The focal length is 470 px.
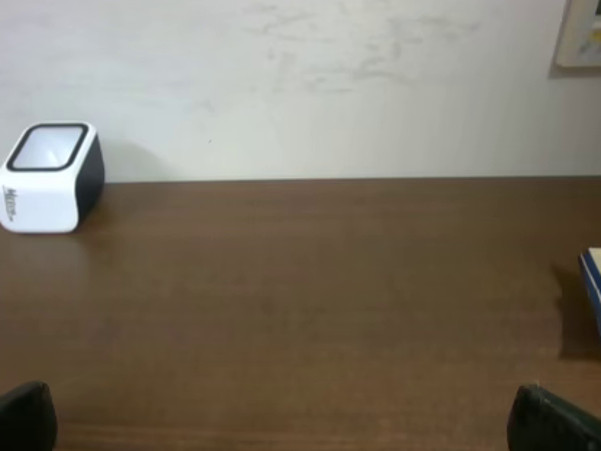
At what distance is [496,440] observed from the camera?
0.935ft

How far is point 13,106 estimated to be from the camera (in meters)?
0.580

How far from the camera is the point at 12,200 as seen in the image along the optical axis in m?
0.484

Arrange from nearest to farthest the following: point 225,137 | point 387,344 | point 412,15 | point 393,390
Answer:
point 393,390, point 387,344, point 412,15, point 225,137

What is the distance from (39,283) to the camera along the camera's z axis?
1.388 ft

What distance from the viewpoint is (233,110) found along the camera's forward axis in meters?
0.593

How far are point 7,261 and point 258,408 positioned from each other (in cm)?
31.7

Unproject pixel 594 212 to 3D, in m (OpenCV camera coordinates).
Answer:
(0.340, -0.015, 0.557)

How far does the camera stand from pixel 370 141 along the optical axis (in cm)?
61.7

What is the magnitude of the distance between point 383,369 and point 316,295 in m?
0.099

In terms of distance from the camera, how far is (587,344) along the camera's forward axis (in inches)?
14.21

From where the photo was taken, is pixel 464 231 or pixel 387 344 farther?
pixel 464 231

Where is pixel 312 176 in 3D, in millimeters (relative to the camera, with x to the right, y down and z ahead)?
(15, -66, 638)

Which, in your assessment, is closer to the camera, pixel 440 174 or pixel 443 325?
pixel 443 325

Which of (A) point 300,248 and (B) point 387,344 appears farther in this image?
(A) point 300,248

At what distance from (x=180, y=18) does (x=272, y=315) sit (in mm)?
368

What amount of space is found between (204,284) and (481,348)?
23.7 centimetres

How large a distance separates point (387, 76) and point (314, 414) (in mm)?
422

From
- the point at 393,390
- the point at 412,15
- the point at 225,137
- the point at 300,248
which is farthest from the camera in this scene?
the point at 225,137

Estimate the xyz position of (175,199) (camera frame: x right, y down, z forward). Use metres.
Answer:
(-0.156, -0.032, 0.582)

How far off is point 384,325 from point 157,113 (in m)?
0.397

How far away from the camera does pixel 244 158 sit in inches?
24.55

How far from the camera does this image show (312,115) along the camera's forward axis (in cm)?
59.9
